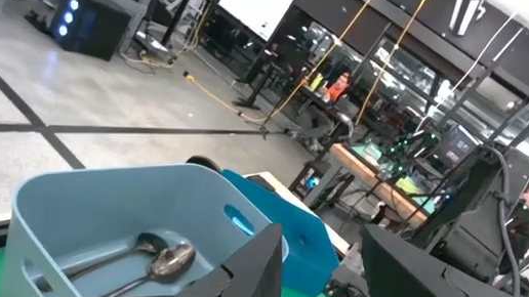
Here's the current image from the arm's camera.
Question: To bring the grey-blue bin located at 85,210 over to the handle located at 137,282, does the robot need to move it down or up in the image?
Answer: down

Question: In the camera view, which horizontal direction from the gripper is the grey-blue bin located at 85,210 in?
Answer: left

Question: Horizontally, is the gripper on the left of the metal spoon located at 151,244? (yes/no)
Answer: No

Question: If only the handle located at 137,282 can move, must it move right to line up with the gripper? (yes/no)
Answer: Yes

